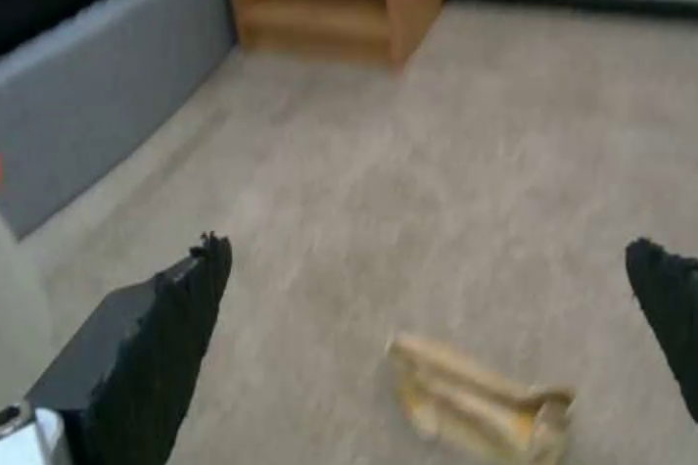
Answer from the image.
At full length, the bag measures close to 18 cm.
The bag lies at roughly 46 cm from the camera.
